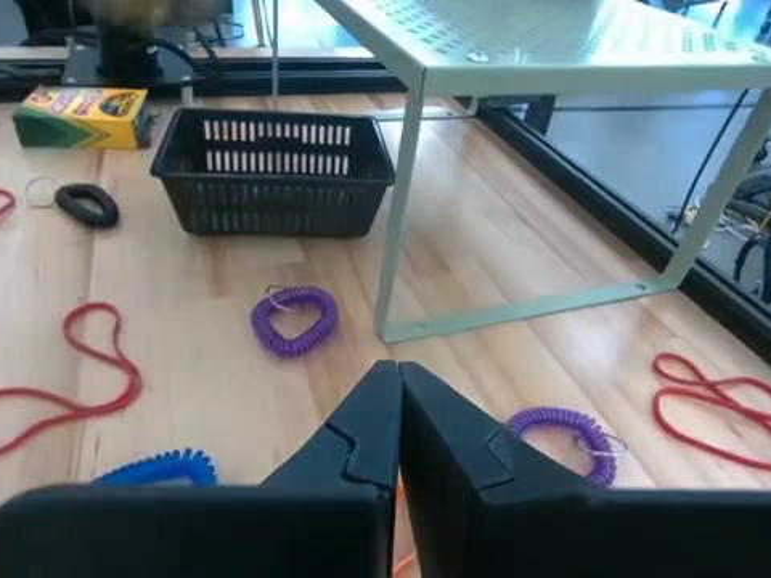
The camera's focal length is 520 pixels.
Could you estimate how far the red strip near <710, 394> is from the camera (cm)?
roughly 29.2 cm
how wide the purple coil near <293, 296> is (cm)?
roughly 4.9 cm
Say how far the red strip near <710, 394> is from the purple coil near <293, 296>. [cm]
roughly 24.7 cm
